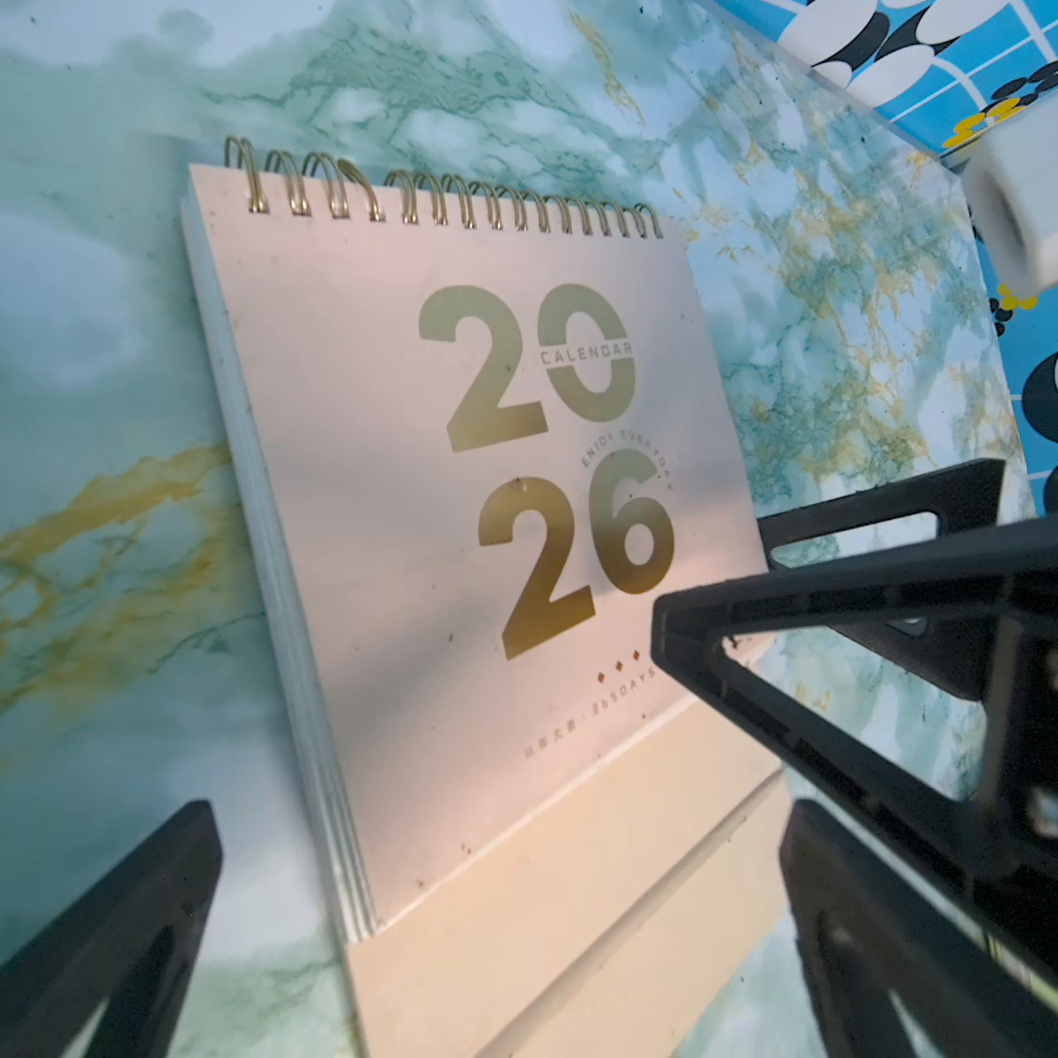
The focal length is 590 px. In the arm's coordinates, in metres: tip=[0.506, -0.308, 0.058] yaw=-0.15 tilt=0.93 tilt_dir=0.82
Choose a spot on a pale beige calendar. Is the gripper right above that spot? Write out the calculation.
Pale beige calendar: at (488, 457)
Going straight down, the gripper lands at: (399, 797)
Error right in the picture: about 0.019 m
Error up in the picture: about 0.070 m
Picture right, in the arm's axes = (cos(yaw), sin(yaw)) = (cos(-0.15), sin(-0.15)) = (0.989, -0.149)
Picture up, in the arm's axes = (-sin(yaw), cos(yaw)) = (0.149, 0.989)
Move = error right * picture right + error up * picture up = 0.019 * (0.989, -0.149) + 0.070 * (0.149, 0.989) = (0.029, 0.066) m
New position = tip + move = (0.506, -0.308) + (0.029, 0.066) = (0.535, -0.242) m
Length of the move = sqrt(0.029^2 + 0.066^2) = 0.072 m
Lined up (within 0.02 m)? 0.072 >= 0.02, so no
